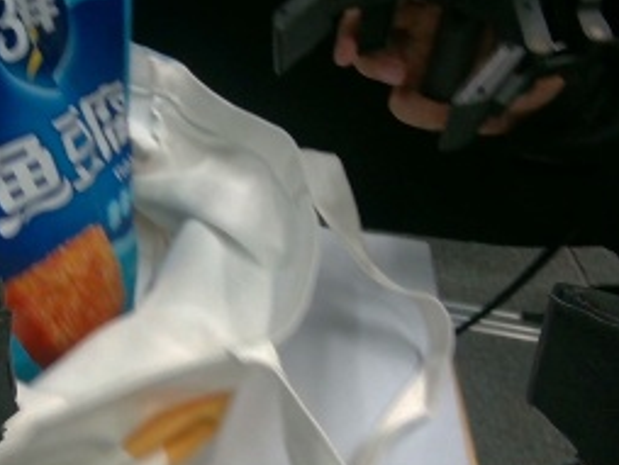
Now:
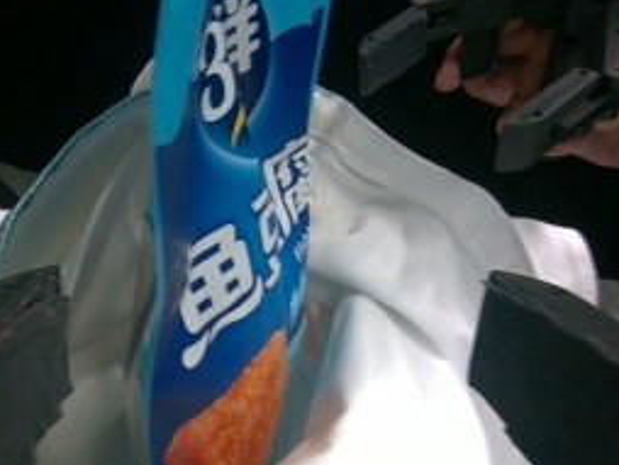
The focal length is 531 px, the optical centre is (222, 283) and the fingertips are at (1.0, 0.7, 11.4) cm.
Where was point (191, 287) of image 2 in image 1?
[3, 178]
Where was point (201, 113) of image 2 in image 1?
out of view
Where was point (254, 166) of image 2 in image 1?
[55, 96]
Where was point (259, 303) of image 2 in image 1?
[70, 200]
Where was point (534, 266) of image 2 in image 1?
[310, 190]
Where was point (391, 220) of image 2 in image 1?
[222, 161]
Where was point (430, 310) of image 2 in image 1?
[250, 231]
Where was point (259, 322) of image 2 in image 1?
[74, 215]
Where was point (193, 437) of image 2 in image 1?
[20, 295]
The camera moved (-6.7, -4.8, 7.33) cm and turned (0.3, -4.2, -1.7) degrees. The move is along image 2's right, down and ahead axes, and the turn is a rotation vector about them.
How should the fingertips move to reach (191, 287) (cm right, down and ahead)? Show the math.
Match in image 1: (3, 178)
Lens distortion: small
Corrected for the turn = (3, 178) rotated by (-0.3, 4.2, 1.7) degrees = (51, 178)
Parallax in x = 51 - 191 = -140 px
Pixels from centre = 51 - 222 = -171 px
Depth = (focal length * move right - pixels from centre * move ahead) / parallax = (531 * (-6.7) - (-171) * 7.33) / (-140) = (-3557.7 - (-1253.43)) / (-140) = -2304.27 / (-140) = 16.5 cm
Right of the camera = (x - centre x) * depth / focal length = (191 - 222) * 16.5 / 531 = -1.0 cm
Down from the camera = (y - centre y) * depth / focal length = (287 - 283) * 16.5 / 531 = 0.1 cm
Offset = (right, down, depth) - fingertips = (-1.0, 0.1, 16.5) - (1.0, 0.7, 11.4) = (-2.0, -0.6, 5.1) cm
Between the fingers? no
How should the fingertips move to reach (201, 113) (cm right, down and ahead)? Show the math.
Match in image 1: out of view, so can't triangulate
Estimated depth ≈ 14.2 cm
Right of the camera = (x - centre x) * depth / focal length = (201 - 222) * 14.2 / 531 = -0.6 cm
Down from the camera = (y - centre y) * depth / focal length = (113 - 283) * 14.2 / 531 = -4.5 cm
Offset = (right, down, depth) - fingertips = (-0.6, -4.5, 14.2) - (1.0, 0.7, 11.4) = (-1.6, -5.2, 2.8) cm
Between the fingers? no
